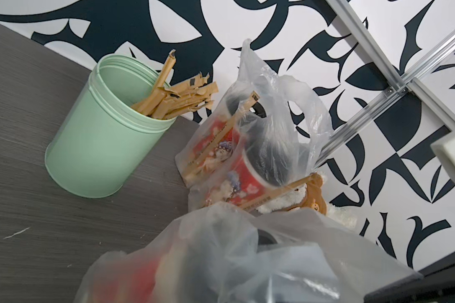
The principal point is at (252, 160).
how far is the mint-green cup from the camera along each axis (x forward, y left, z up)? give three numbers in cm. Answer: [32.3, 18.1, 1.6]
